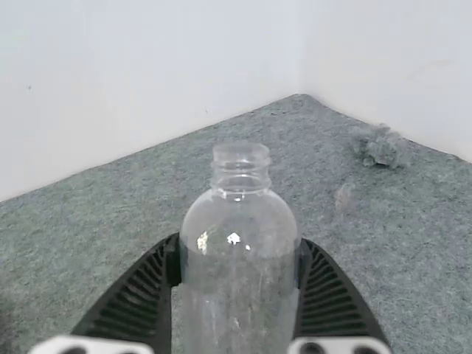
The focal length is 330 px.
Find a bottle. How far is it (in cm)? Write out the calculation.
Pixel: (240, 239)
Endpoints: (180, 248), (299, 248)
Size in the image = 299 - 180 = 119 px
Actual size ≈ 4.2 cm
Depth = focal length · actual size / size in the image = 330 · 4.2 / 119 = 11.6 cm
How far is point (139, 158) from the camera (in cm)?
48.9
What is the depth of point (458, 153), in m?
0.420
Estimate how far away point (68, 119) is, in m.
0.431
